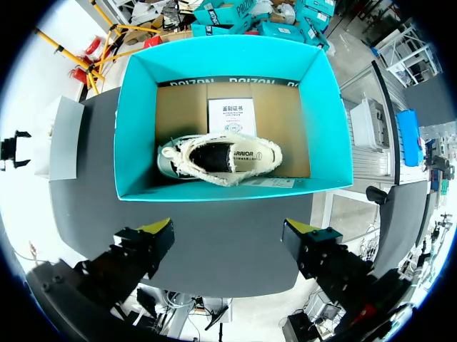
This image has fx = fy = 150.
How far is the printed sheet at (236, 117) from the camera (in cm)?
35.9
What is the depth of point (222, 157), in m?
0.265
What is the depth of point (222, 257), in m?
0.353
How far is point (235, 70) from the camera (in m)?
0.293
